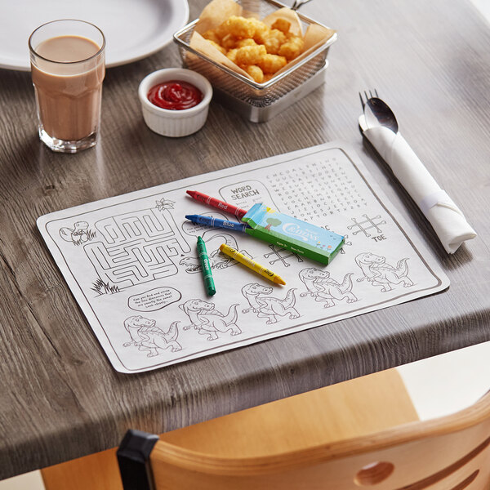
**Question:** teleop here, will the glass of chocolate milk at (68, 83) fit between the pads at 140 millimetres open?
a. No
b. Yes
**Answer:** b.

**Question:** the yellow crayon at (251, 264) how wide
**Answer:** 0.8 centimetres

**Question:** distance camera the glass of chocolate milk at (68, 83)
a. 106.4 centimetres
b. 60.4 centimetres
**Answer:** a.

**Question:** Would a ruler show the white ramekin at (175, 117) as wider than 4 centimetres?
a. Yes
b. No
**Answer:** a.

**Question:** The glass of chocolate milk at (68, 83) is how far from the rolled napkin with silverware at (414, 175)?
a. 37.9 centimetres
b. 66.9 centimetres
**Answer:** a.

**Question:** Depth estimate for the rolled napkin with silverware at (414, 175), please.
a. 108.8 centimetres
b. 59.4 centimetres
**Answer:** a.

